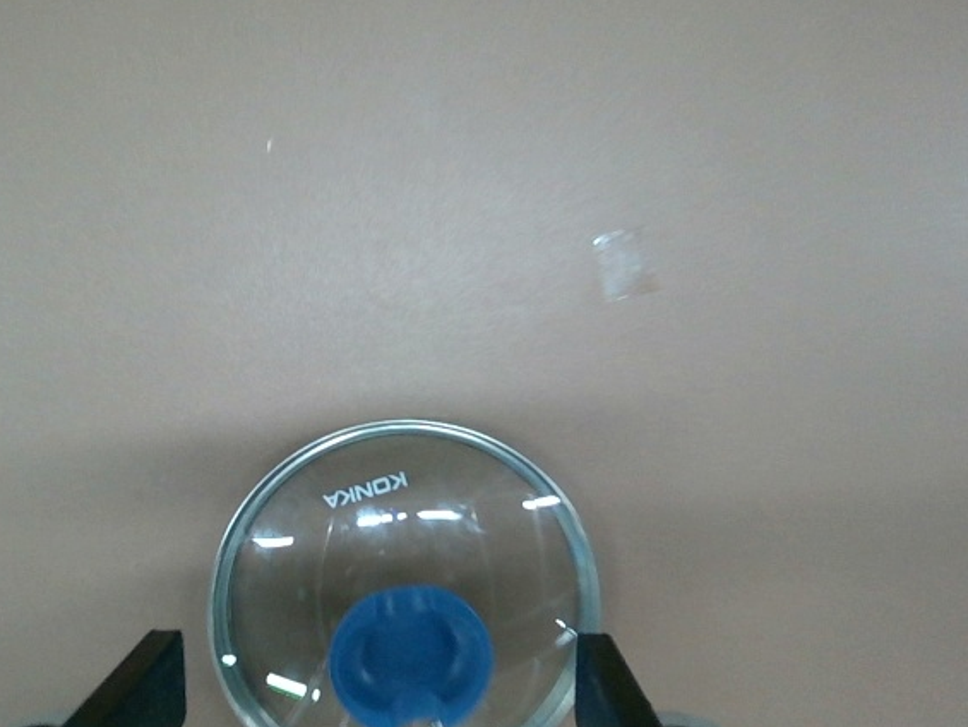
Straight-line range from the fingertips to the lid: 14cm.
